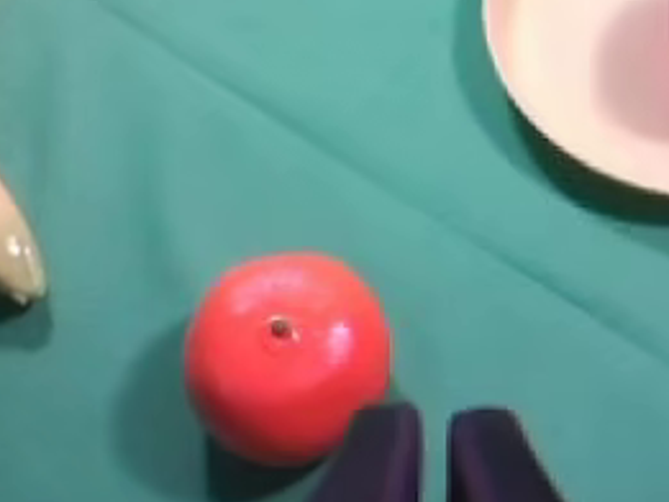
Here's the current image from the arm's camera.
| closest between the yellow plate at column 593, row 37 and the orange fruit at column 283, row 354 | the orange fruit |
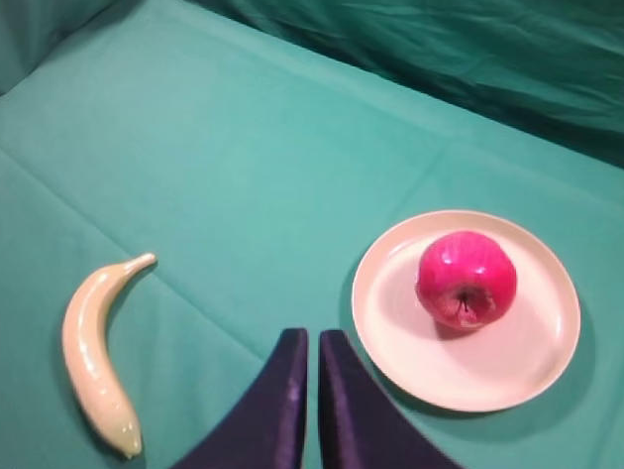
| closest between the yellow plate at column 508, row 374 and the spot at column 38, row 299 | the yellow plate at column 508, row 374 |
